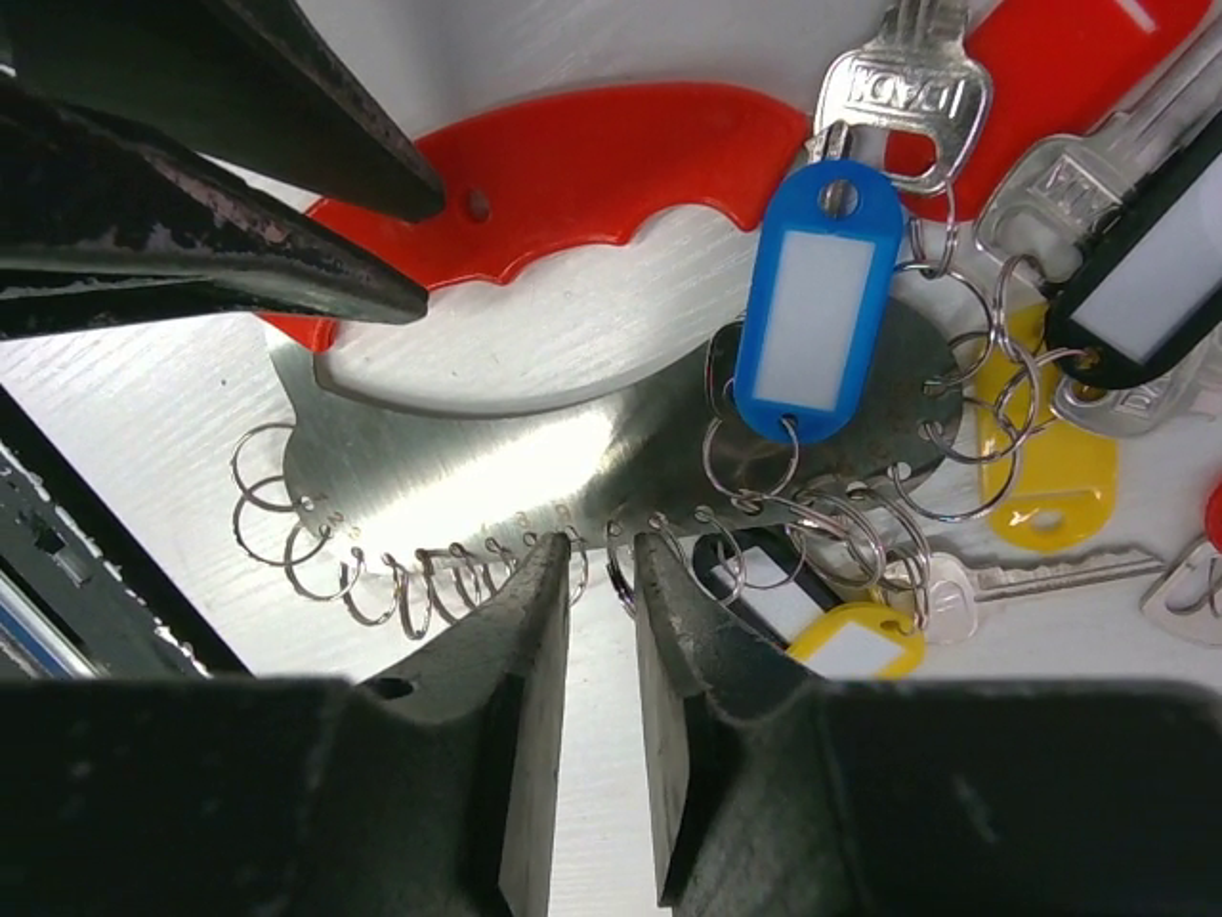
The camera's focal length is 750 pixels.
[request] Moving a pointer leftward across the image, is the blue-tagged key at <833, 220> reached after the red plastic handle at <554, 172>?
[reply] No
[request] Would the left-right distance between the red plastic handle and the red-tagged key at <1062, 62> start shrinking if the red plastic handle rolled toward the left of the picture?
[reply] No
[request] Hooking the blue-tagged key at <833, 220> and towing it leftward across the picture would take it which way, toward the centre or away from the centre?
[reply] Toward the centre
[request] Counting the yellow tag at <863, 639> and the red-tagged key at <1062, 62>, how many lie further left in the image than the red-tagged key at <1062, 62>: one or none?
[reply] One
